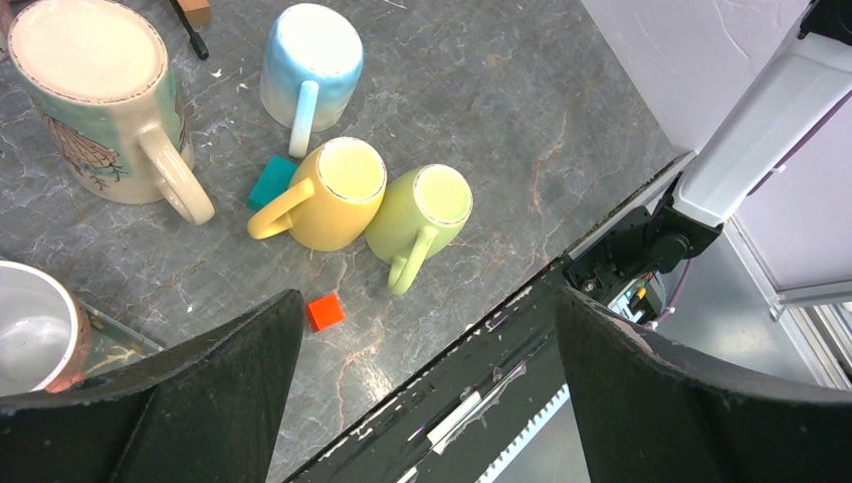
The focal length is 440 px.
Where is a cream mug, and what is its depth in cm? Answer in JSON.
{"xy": [104, 95], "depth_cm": 24.5}
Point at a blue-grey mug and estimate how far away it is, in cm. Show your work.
Location: (314, 49)
Opposite edges: (262, 66), (351, 95)
Size in pixels = sqrt((351 - 262)^2 + (95 - 66)^2) = 94 px
Real size: about 8.1 cm
Depth = focal length * real size / size in pixels = 440 * 8.1 / 94 = 37.9 cm
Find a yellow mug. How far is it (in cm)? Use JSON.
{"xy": [327, 206], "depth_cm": 33.9}
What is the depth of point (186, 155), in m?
0.35
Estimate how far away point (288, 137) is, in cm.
43.3
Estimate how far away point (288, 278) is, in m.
0.40
